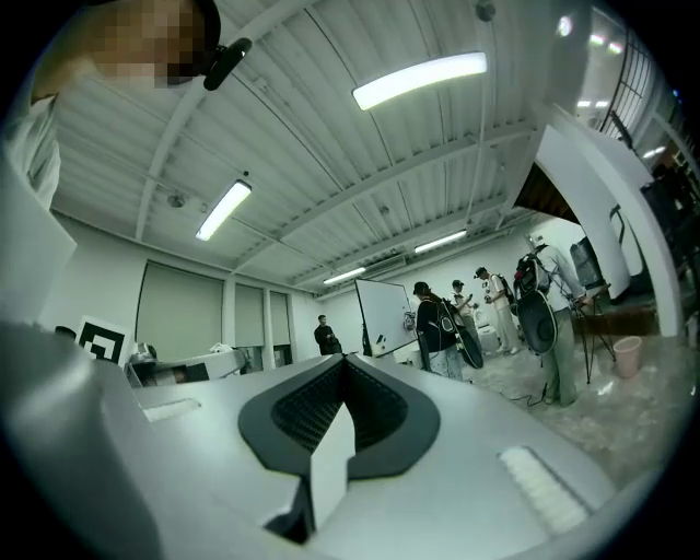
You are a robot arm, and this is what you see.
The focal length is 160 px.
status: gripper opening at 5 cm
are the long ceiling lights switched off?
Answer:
no, they're lit
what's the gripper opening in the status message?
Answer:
the gripper opening is 5 cm.
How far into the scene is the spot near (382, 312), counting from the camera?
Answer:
1.86 metres
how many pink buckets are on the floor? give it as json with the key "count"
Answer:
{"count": 1}
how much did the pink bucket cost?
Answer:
can't tell from the photo
